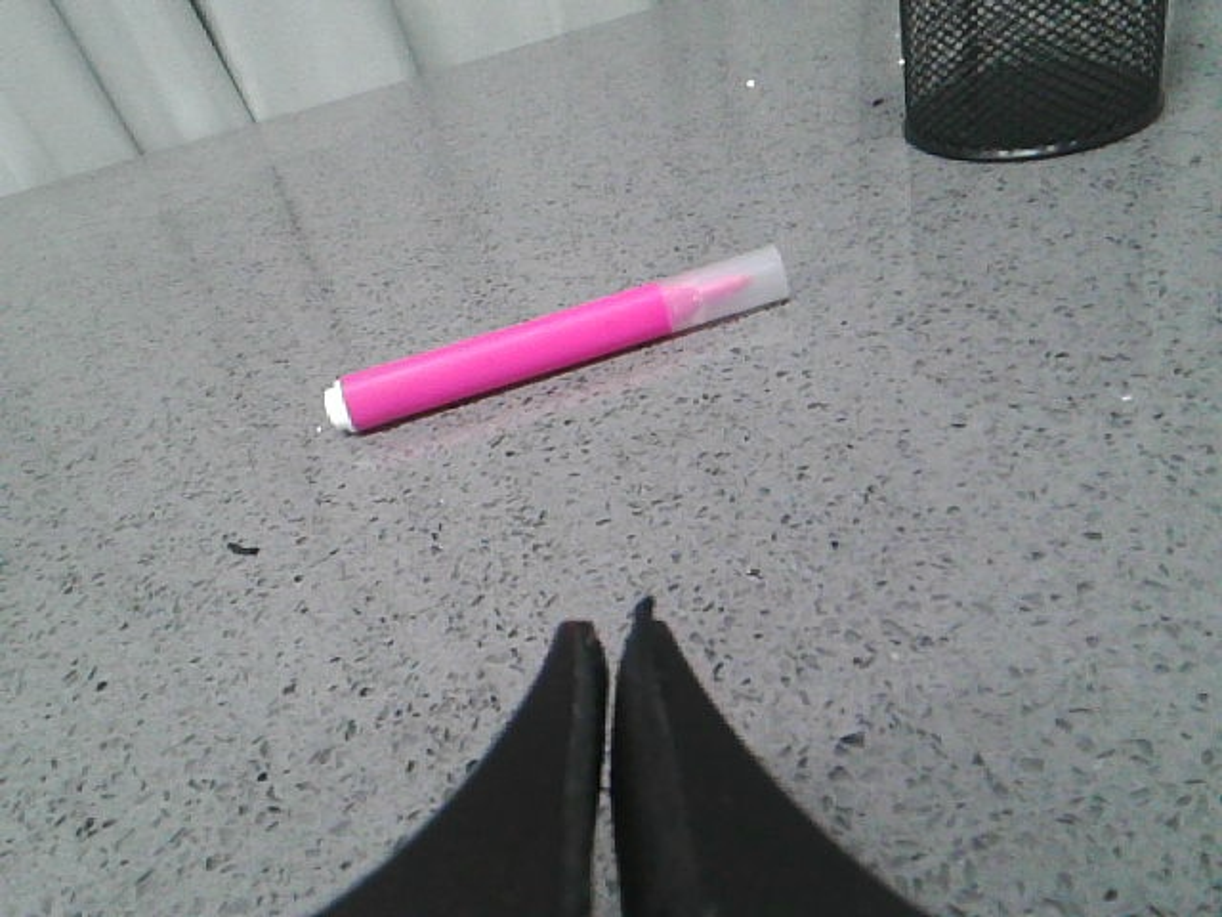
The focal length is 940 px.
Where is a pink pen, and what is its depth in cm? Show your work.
Position in the image: (375, 396)
Edge pixels: (326, 411), (783, 272)
Size in pixels = √((783 − 326)² + (411 − 272)²) = 478 px
Actual size ≈ 13.2 cm
Distance from the camera = focal length × actual size / size in pixels = 940 × 13.2 / 478 = 26.0 cm
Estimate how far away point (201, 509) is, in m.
0.252
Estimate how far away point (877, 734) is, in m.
0.152
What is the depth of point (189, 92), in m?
0.584
